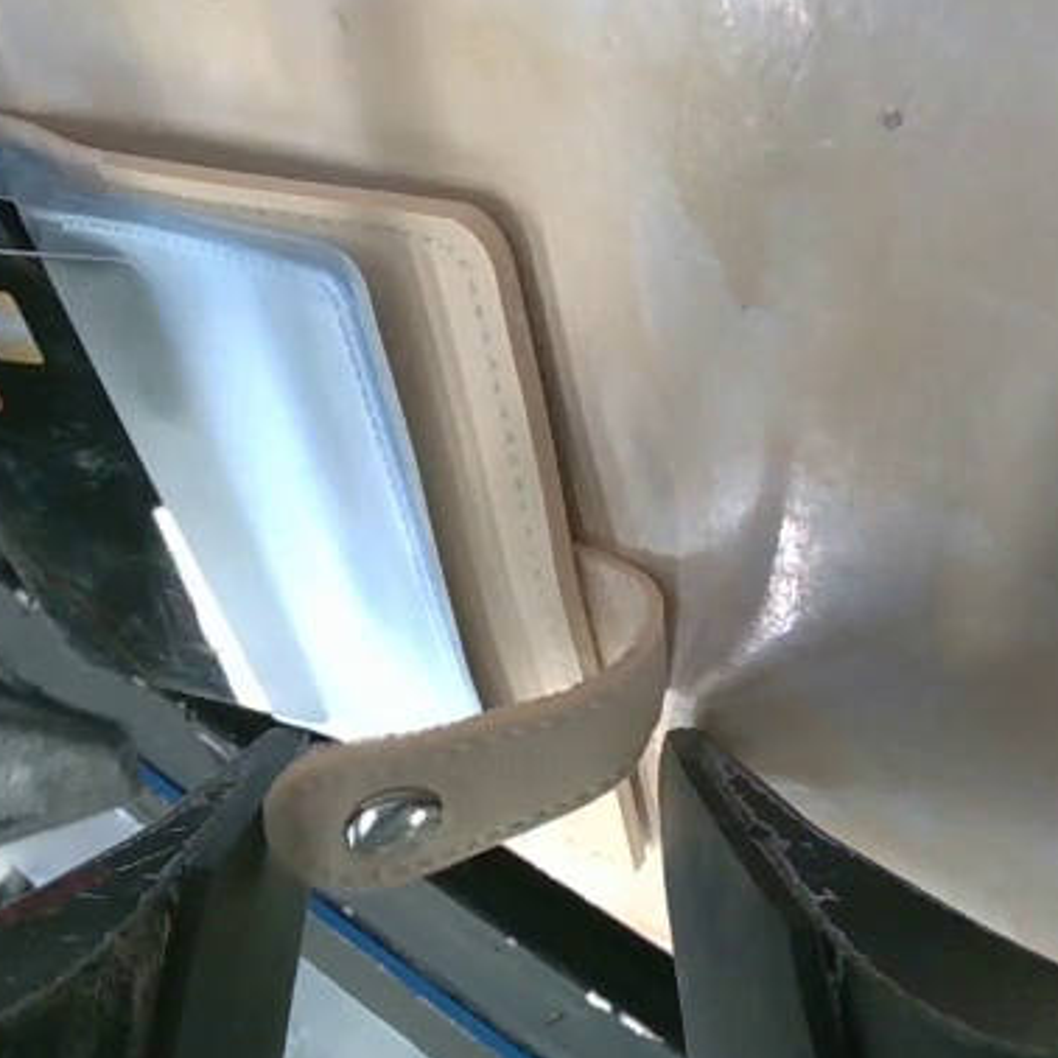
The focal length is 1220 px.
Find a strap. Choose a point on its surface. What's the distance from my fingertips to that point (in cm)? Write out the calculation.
Where the fingertips would meet: pixel (486, 749), depth ≈ 14.9 cm
Strap: pixel (466, 785), depth ≈ 11.9 cm
Ahead = object depth - fingertip depth = 11.9 - 14.9 = -3.0 cm
Right of the fingertips ≈ -0.1 cm
Down from the fingertips ≈ -0.1 cm
Straight-line distance = √(ahead² + right² + down²) = √((-3.0)² + (-0.1)² + (-0.1)²) = 3.0 cm
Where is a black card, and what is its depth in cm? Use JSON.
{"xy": [32, 463], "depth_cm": 18.2}
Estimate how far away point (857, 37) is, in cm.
7.8
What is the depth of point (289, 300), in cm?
12.9
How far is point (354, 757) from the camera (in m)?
0.115
